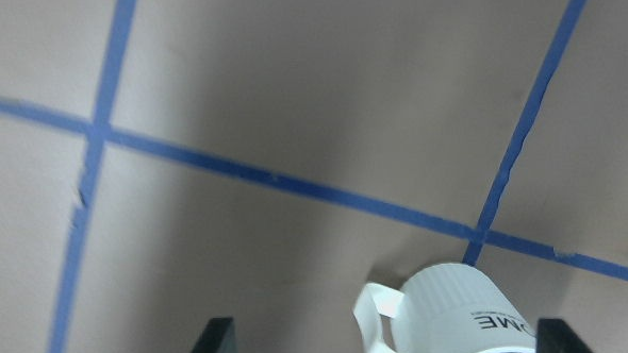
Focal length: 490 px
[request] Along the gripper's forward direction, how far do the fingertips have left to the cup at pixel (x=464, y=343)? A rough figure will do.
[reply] 84 millimeters
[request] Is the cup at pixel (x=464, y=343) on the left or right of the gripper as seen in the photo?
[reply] right
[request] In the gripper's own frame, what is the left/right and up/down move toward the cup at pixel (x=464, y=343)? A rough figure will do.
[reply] right 48 millimeters, down 48 millimeters
